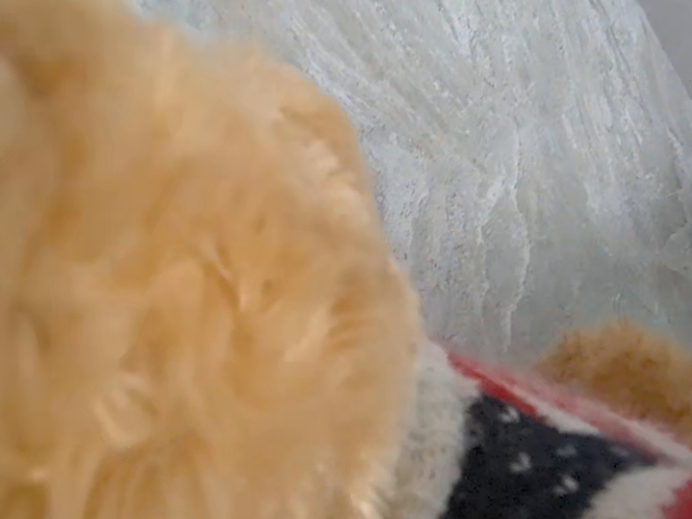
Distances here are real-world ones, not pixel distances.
the point at column 332, row 1 / the point at column 461, row 226 distance: 11.5 centimetres
dist the point at column 667, row 206 to the point at column 393, row 91: 24.4 centimetres
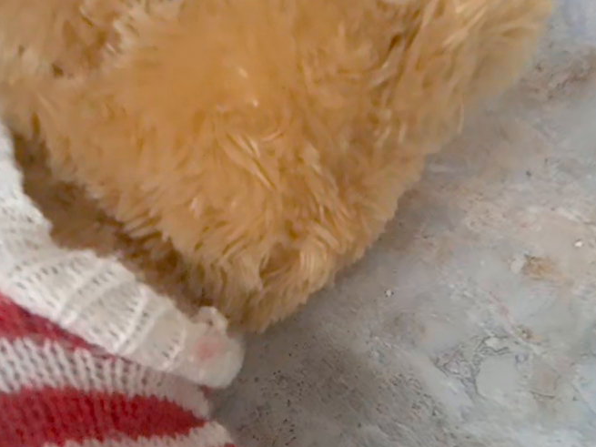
the point at column 186, row 55 / the point at column 135, row 355 distance: 5.5 centimetres
dist the point at column 329, row 424 to the point at column 55, row 419: 8.8 centimetres
